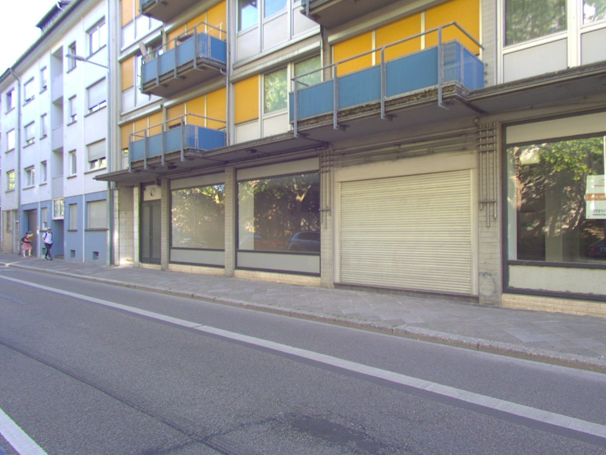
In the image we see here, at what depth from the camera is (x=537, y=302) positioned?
735cm

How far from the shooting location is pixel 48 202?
25.2 meters

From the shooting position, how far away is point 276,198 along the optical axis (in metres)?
20.0

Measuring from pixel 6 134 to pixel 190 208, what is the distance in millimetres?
24296

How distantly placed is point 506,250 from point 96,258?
1892cm

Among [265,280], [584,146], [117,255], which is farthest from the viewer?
[117,255]

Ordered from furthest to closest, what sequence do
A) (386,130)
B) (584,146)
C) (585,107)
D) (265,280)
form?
(265,280)
(386,130)
(584,146)
(585,107)

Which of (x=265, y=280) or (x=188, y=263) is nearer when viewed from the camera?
(x=265, y=280)

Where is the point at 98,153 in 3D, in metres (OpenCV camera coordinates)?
(-9.77, -3.48, 20.35)

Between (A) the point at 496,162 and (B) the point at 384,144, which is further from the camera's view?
(B) the point at 384,144

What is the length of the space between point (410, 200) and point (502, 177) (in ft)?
6.30

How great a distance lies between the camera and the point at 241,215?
1335cm

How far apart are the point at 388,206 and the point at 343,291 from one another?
2.24m

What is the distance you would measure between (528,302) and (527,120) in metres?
3.18

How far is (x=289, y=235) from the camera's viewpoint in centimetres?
2061

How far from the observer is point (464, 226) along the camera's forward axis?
8.25 meters

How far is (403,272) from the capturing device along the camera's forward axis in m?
9.19

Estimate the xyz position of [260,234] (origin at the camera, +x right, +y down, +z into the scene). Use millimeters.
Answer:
(-1923, 289, 19214)

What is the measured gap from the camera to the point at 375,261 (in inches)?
381

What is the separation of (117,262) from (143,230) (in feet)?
8.12

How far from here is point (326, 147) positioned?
1041 cm

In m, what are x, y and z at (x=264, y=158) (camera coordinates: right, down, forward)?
(-1.09, -1.91, 11.92)
